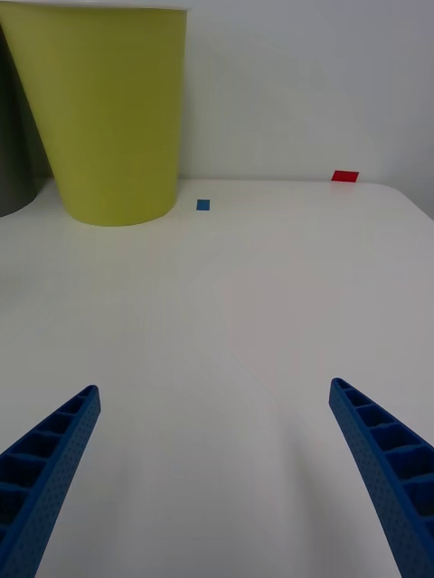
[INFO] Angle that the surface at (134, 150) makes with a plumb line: 6 degrees
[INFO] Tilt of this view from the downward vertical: 53 degrees
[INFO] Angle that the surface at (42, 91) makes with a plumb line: 7 degrees
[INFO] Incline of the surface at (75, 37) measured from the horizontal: 77 degrees
